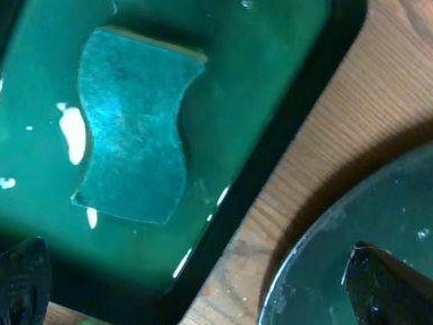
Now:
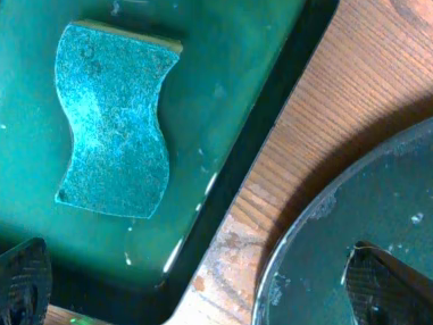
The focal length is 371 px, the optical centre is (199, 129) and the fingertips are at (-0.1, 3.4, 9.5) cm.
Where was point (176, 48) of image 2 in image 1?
[202, 58]
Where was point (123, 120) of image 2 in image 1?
[145, 126]
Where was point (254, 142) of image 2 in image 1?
[271, 154]
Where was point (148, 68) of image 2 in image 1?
[173, 77]
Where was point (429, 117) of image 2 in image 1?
out of view
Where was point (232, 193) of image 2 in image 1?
[248, 202]
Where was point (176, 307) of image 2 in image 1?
[186, 311]
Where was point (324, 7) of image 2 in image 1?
[348, 25]
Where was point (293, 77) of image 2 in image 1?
[315, 94]
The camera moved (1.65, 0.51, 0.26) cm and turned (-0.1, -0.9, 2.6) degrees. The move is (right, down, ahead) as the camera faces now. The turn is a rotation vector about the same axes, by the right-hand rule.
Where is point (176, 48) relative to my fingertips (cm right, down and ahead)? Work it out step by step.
In image 1: (202, 58)
Lens distortion: small
With the camera's turn undone = (202, 58) rotated by (0.1, 0.9, -2.6) degrees = (205, 57)
Parallax in x = 205 − 176 = 29 px
Pixels from centre = 205 − 199 = 6 px
Depth = (focal length × move right − pixels from centre × move ahead) / parallax = (371 × 1.65 − 6 × 0.26) / 29 = (612.15 − 1.56) / 29 = 610.59 / 29 = 21.1 cm
Right of the camera = (x − centre x) × depth / focal length = (176 − 199) × 21.1 / 371 = -1.3 cm
Down from the camera = (y − centre y) × depth / focal length = (48 − 129) × 21.1 / 371 = -4.6 cm
Offset = (right, down, depth) − fingertips = (-1.3, -4.6, 21.1) − (-0.1, 3.4, 9.5) = (-1.2, -8.0, 11.6) cm
Between the fingers? no
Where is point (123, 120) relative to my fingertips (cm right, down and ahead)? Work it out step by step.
In image 1: (145, 126)
Lens distortion: small
With the camera's turn undone = (145, 126) rotated by (0.1, 0.9, -2.6) degrees = (151, 128)
Parallax in x = 151 − 123 = 28 px
Pixels from centre = 151 − 199 = -48 px
Depth = (focal length × move right − pixels from centre × move ahead) / parallax = (371 × 1.65 − (-48) × 0.26) / 28 = (612.15 − (-12.48)) / 28 = 624.63 / 28 = 22.3 cm
Right of the camera = (x − centre x) × depth / focal length = (123 − 199) × 22.3 / 371 = -4.6 cm
Down from the camera = (y − centre y) × depth / focal length = (120 − 129) × 22.3 / 371 = -0.5 cm
Offset = (right, down, depth) − fingertips = (-4.6, -0.5, 22.3) − (-0.1, 3.4, 9.5) = (-4.5, -3.9, 12.8) cm
Between the fingers? no
